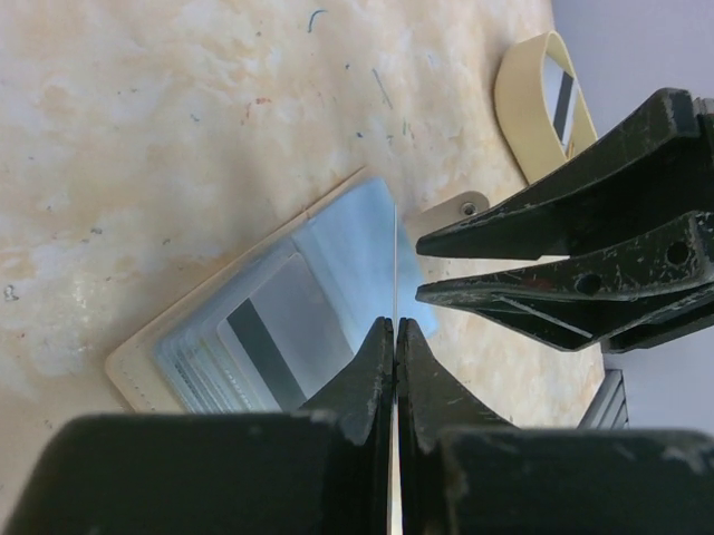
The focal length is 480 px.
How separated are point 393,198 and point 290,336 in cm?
11.7

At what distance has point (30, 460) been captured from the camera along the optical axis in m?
0.136

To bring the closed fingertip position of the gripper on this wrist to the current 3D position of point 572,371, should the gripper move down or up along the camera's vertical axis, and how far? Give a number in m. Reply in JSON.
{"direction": "down", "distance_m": 0.091}

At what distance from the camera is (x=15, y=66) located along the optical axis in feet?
0.462

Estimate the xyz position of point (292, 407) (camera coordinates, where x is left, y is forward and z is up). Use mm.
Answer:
(24, 182, -52)

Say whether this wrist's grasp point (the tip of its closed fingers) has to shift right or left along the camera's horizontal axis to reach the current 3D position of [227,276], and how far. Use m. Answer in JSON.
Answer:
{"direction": "left", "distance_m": 0.060}

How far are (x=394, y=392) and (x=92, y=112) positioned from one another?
0.131m

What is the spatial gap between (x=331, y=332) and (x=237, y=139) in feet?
0.289

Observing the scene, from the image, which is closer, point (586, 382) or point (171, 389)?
point (171, 389)

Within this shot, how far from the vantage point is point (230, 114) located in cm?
19.4

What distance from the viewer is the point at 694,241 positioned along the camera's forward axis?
13.5 cm

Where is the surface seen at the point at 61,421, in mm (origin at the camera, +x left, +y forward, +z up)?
(83, 142, -44)

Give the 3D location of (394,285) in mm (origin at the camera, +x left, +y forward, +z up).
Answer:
(-20, 252, -10)

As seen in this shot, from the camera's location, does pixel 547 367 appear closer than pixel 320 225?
No

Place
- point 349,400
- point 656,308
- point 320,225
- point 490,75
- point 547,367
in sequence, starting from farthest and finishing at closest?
point 547,367 > point 490,75 > point 320,225 > point 656,308 > point 349,400

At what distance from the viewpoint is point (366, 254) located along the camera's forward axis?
0.238 meters

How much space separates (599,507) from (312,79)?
22.9 centimetres

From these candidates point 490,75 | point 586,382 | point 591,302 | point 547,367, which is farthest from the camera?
point 586,382

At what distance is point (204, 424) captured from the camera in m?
0.035

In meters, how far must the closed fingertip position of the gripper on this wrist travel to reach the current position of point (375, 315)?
0.092

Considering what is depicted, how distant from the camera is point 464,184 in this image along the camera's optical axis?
33.7cm

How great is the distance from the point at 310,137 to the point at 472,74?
196 mm

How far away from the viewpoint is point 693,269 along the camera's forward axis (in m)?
0.135

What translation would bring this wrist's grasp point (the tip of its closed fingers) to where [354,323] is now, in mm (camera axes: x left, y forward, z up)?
(13, 78, -7)

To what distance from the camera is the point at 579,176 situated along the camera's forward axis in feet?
0.595
